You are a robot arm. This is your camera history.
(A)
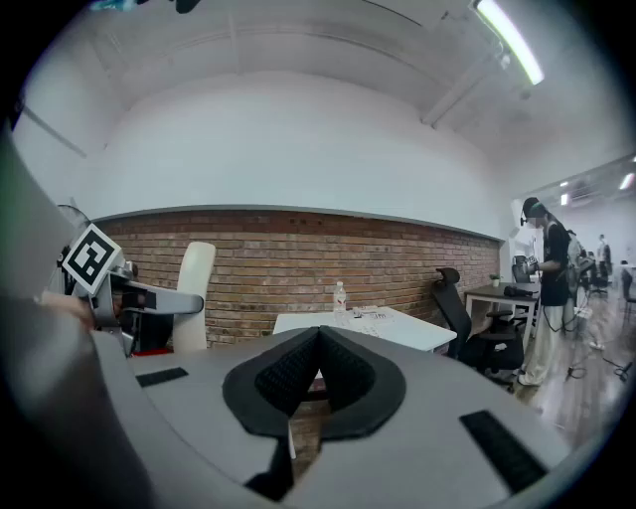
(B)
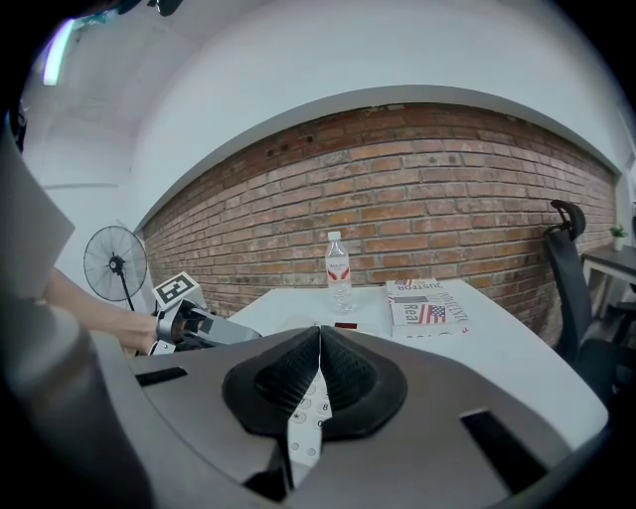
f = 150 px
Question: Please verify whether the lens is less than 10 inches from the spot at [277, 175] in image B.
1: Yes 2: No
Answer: 2

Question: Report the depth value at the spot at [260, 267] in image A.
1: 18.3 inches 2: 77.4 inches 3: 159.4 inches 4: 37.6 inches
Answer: 4

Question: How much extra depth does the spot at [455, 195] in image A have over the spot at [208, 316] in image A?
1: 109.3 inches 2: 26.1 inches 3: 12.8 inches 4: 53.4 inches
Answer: 3

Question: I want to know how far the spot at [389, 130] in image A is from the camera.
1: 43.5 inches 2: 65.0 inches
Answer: 1

